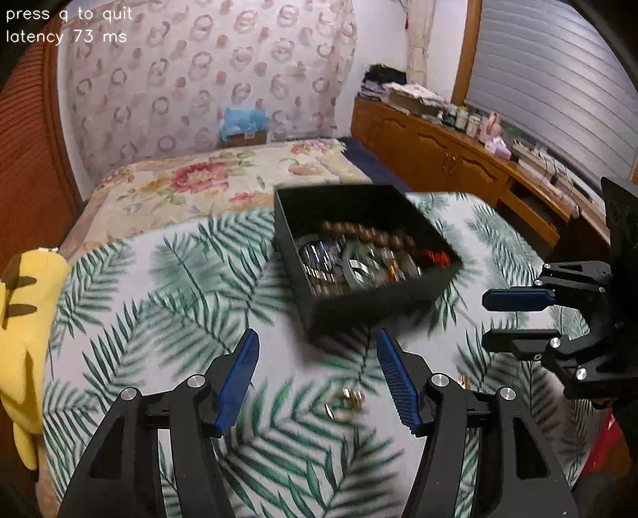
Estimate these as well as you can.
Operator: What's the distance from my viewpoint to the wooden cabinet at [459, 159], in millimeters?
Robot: 1159
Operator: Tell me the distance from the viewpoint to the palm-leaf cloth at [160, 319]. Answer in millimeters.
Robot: 174
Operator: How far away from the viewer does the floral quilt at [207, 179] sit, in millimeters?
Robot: 898
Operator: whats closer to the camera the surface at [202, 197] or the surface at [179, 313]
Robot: surface at [179, 313]
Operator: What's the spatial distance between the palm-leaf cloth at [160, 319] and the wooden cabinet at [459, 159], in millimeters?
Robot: 1537
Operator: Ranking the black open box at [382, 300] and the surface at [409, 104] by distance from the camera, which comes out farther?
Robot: surface at [409, 104]
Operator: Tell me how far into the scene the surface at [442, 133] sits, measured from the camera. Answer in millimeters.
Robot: 1199
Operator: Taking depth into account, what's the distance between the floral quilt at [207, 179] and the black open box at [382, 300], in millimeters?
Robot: 979
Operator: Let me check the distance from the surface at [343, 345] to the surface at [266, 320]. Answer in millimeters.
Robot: 63
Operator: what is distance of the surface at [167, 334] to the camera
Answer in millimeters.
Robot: 166
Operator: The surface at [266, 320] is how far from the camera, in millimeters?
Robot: 188
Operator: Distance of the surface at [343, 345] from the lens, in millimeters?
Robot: 180
